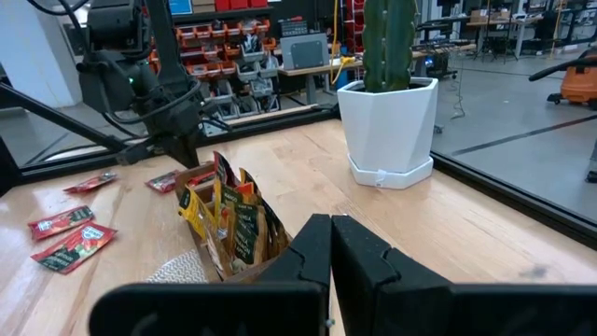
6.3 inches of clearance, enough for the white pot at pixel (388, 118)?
Yes.

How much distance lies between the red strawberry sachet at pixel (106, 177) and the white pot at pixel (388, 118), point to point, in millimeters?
About 537 millimeters, straight-line.

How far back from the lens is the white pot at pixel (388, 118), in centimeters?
Approximately 40.0 centimeters.

